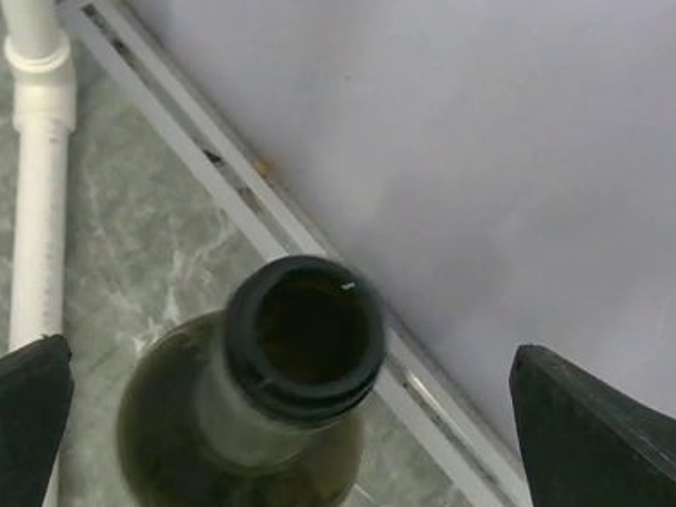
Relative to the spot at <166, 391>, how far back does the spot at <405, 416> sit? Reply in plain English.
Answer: Close to 22.1 cm.
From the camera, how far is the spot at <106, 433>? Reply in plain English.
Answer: It's roughly 38.6 cm from the lens.
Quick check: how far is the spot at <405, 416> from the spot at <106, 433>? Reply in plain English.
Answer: Estimated: 16.0 cm.
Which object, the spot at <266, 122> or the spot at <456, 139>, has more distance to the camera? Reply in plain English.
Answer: My answer is the spot at <266, 122>.
